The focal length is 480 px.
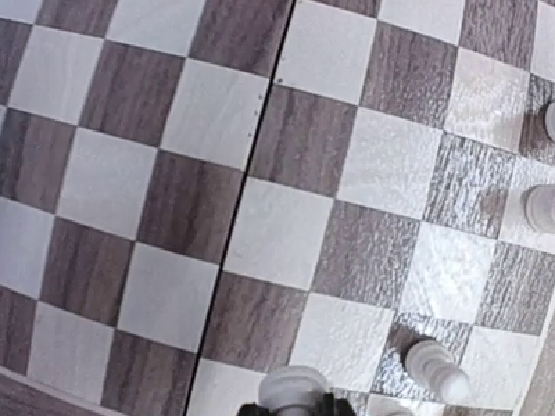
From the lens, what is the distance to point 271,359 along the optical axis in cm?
15.1

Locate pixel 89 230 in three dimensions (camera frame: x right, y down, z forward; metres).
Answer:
(-0.061, 0.008, 0.148)

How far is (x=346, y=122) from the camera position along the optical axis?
0.148 meters

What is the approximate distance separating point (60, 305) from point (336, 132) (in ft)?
0.357

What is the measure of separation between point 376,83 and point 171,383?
12.0cm

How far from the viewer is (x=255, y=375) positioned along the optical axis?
5.94 inches

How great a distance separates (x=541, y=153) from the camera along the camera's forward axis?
15.1 cm

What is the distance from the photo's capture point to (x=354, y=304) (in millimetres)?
151

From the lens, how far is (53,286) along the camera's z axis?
14.8 centimetres

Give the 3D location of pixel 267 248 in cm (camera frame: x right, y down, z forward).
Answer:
(-0.3, 1.3, 14.9)

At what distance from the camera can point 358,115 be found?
14.8 centimetres

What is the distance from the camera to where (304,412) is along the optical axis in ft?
0.293

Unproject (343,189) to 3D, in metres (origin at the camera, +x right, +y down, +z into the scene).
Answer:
(0.021, -0.006, 0.149)

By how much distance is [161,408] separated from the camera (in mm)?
151

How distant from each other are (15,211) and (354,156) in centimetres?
11.6

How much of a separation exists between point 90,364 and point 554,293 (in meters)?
0.166

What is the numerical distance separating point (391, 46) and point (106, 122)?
9.7 centimetres

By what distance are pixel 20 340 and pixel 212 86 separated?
0.112m
